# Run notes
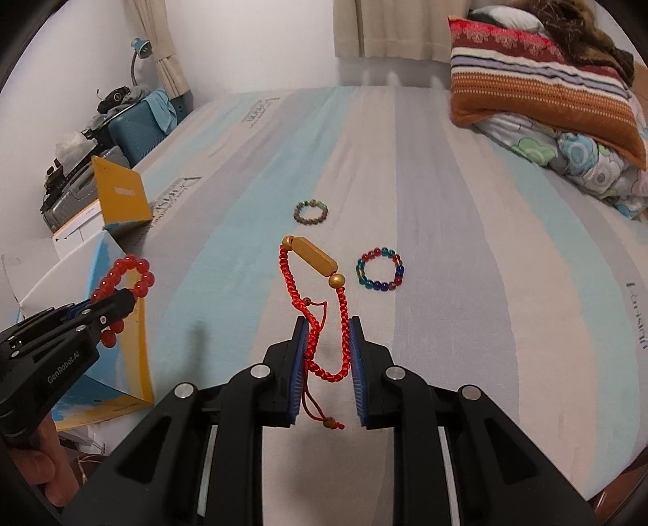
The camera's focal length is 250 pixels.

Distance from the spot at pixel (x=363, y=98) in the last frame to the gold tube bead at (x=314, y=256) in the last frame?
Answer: 910 millimeters
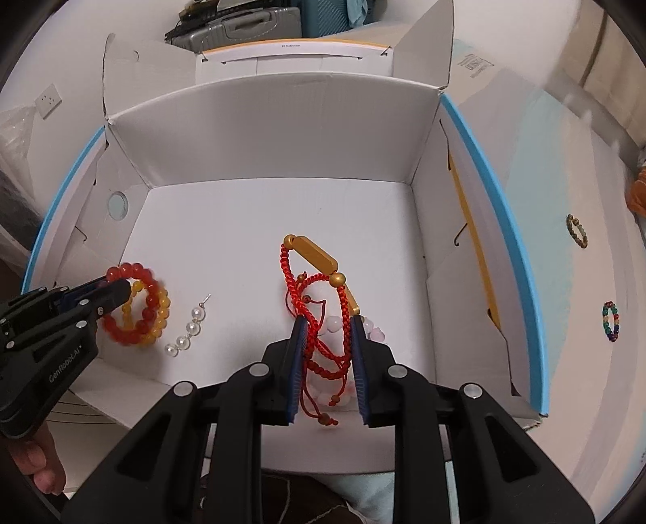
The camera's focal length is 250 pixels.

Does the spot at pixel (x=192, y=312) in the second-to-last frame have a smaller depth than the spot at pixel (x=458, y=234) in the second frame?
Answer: no
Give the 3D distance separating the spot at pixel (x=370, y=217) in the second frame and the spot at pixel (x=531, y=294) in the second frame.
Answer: 171 millimeters
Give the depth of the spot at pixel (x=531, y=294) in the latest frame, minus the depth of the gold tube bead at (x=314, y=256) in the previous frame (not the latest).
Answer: -46 millimeters
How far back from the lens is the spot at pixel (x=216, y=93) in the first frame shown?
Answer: 986 millimeters
